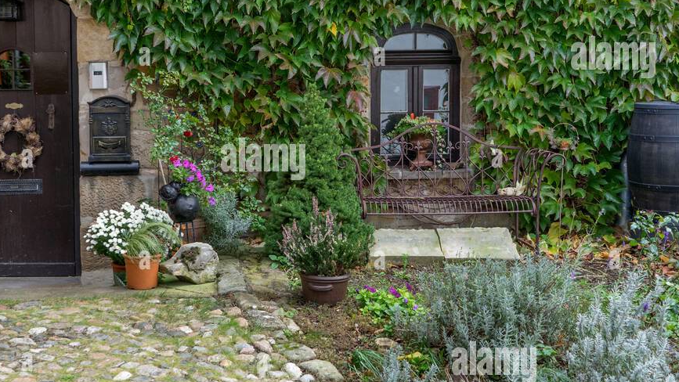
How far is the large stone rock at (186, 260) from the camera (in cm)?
560.4
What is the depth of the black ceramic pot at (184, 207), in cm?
609.8
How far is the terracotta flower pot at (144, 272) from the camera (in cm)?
550.4
